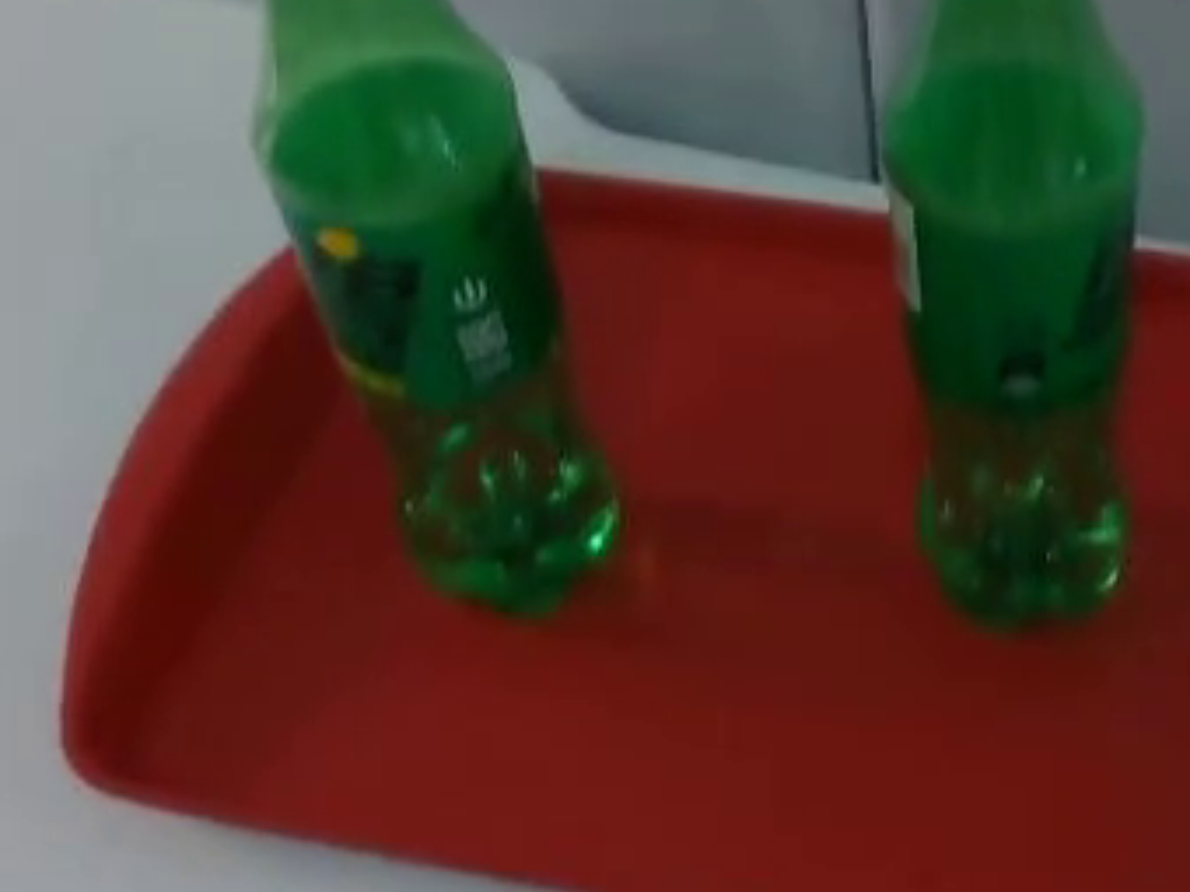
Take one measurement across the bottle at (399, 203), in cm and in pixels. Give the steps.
Physical size ≈ 5.8 cm
Endpoints: (295, 244), (527, 155)
Size in pixels = √((527 - 295)² + (244 - 155)²) = 248 px
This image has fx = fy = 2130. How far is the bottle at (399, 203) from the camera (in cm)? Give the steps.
Depth = focal length × physical size / size in pixels = 2130 × 5.8 / 248 = 49.8 cm
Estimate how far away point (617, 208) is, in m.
0.722
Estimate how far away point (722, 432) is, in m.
0.662
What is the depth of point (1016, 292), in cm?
49.9
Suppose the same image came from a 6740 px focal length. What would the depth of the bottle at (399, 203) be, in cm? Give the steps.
Depth = focal length × physical size / size in pixels = 6740 × 5.8 / 248 = 157.6 cm
